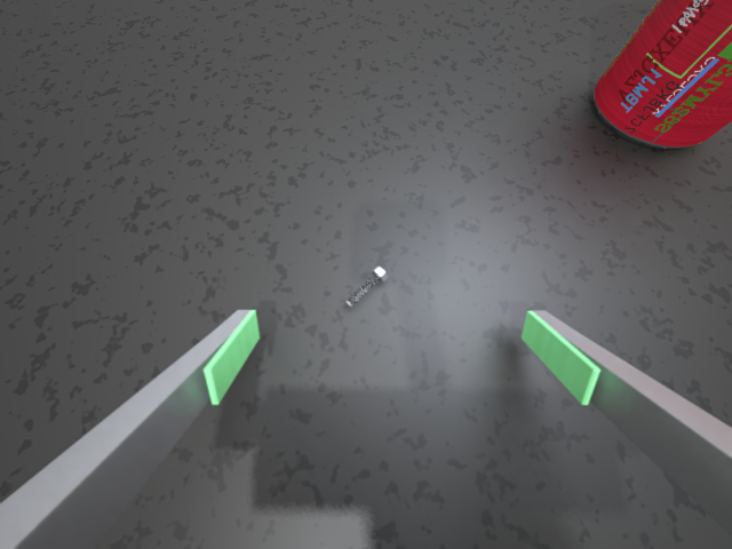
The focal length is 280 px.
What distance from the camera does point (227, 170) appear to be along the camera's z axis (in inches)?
6.11

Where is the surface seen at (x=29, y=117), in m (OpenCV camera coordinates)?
(-0.205, -0.096, 0.173)

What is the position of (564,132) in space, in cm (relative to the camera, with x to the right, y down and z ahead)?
(11.4, -8.2, 16.4)

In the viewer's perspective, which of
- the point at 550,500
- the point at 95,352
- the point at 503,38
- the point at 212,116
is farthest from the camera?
the point at 503,38

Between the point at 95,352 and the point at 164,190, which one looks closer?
the point at 95,352

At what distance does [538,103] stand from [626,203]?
7.8 centimetres

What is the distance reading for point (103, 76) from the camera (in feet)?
0.613

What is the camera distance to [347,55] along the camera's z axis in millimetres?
192

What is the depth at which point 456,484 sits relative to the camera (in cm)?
10.0

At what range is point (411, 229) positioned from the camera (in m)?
0.140

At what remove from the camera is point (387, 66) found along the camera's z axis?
7.38 inches

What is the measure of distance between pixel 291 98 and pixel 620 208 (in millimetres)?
194

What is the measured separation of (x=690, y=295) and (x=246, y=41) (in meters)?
0.295

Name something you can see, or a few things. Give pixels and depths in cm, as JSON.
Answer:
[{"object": "bolt", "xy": [367, 286], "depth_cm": 12.4}]

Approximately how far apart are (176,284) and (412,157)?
5.32 inches

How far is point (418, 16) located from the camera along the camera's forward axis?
0.209 metres

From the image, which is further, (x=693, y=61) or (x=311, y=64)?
(x=311, y=64)

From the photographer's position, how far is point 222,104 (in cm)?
17.5
